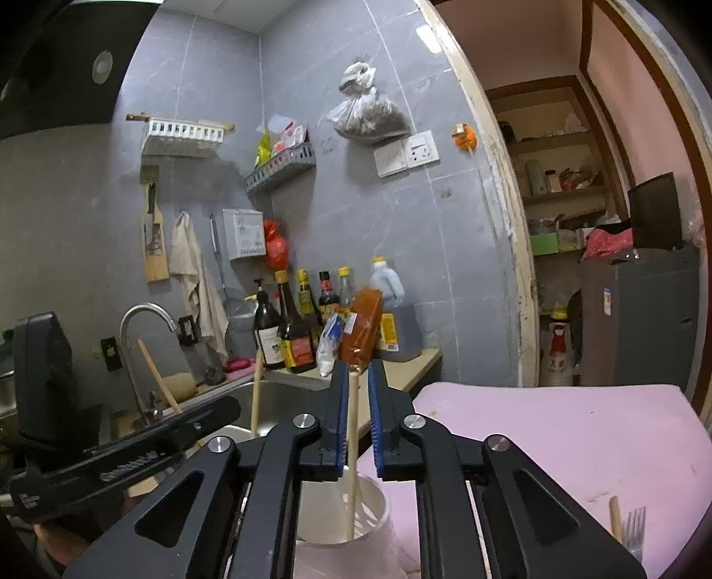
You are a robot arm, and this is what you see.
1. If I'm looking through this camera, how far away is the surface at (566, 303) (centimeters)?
From the lens, the surface at (566, 303) is about 141.2cm away.
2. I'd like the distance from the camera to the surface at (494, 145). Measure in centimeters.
The surface at (494, 145) has a depth from the camera of 51.0cm.
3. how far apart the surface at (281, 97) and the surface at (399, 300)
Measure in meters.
The straight-line distance between the surface at (281, 97) and the surface at (399, 300) is 0.910m.
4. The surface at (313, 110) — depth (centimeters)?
The estimated depth of the surface at (313, 110) from the camera is 77.0cm.
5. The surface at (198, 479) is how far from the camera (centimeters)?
In camera coordinates, the surface at (198, 479) has a depth of 5.4cm.
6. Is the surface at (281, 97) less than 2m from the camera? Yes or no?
yes
